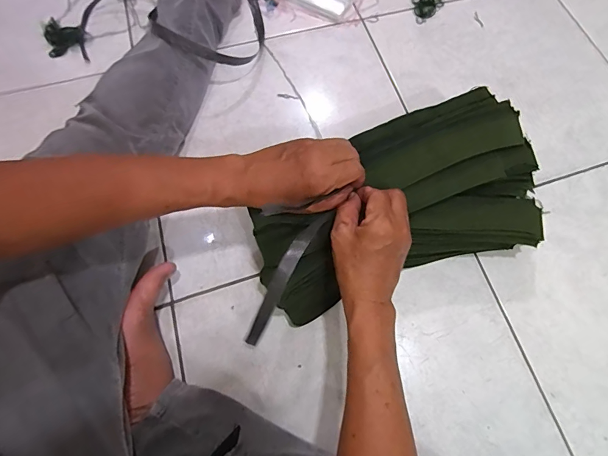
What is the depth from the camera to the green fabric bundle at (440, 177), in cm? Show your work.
Opposite edges: (258, 251), (535, 156)
Physical size parallel to the image plane ≈ 36.7 cm
Apparent size = sqrt((535 - 258)^2 + (251 - 156)^2) = 293 px
Focal length ≈ 390 px
Distance from the camera = focal length * physical size / apparent size = 390 * 36.7 / 293 = 48.8 cm
